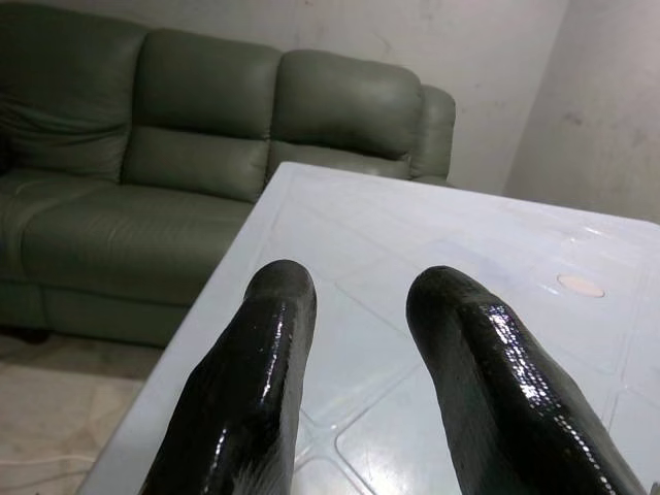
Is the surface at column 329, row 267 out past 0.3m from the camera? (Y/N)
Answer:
Y
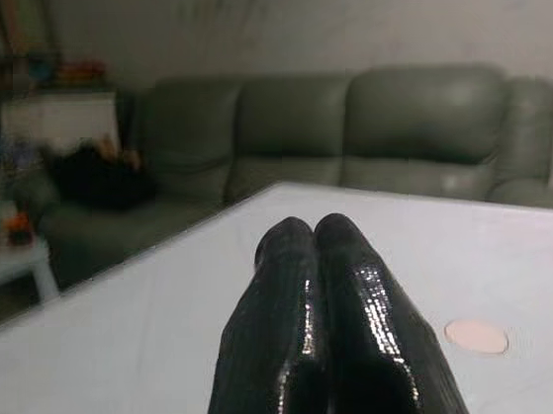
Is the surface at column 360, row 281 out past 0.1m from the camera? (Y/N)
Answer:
N
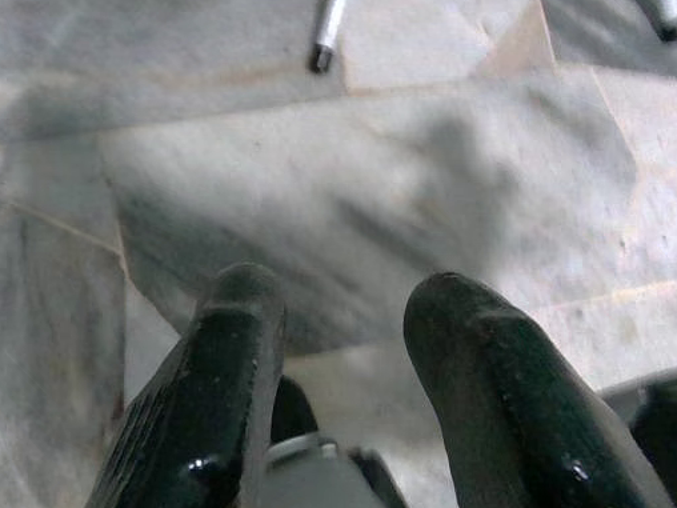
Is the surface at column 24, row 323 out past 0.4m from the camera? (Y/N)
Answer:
Y
